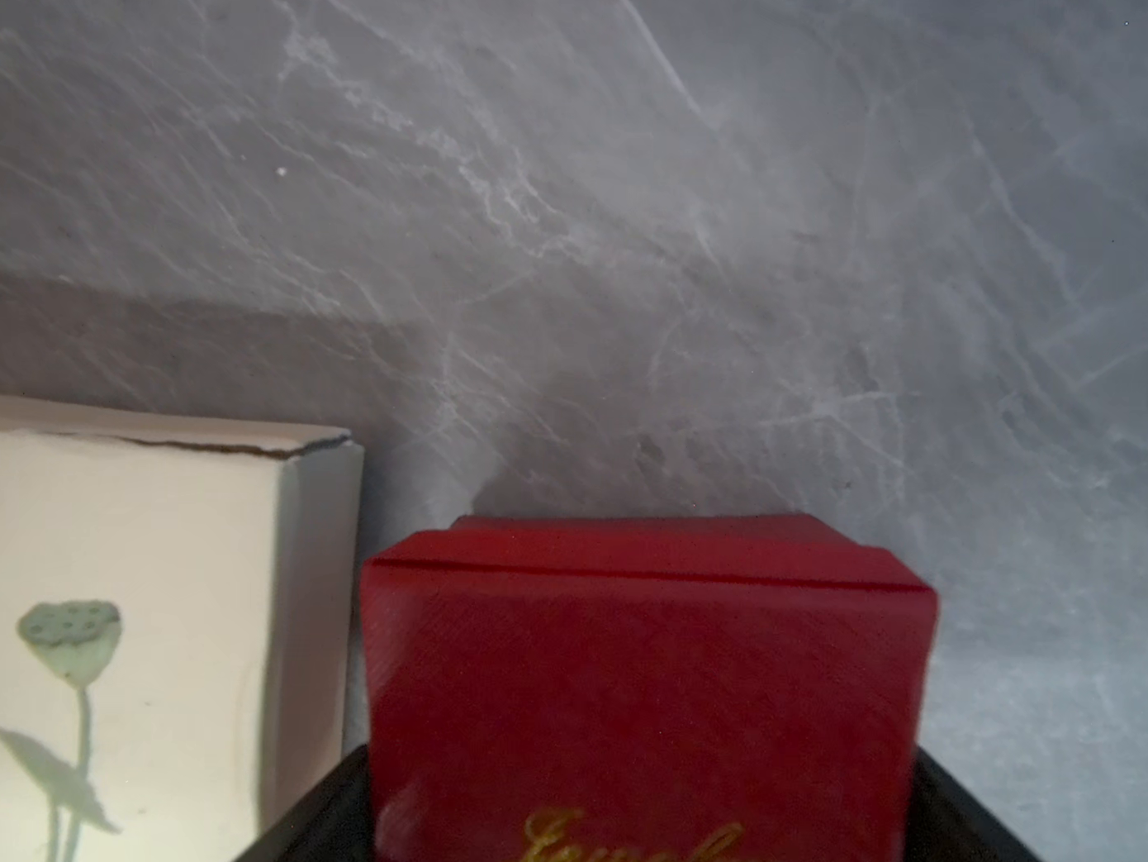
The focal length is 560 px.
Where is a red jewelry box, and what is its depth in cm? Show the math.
Location: (645, 694)
Opposite edges: (370, 740), (913, 740)
Span in the image = 913 - 370 = 543 px
Physical span ≈ 8.2 cm
Distance from the camera = focal length · physical span / span in the image = 560 · 8.2 / 543 = 8.5 cm
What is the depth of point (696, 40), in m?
0.118
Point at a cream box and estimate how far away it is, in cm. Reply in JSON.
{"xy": [105, 564], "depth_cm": 9.1}
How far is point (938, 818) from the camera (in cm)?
7.9
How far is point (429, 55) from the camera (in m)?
0.117
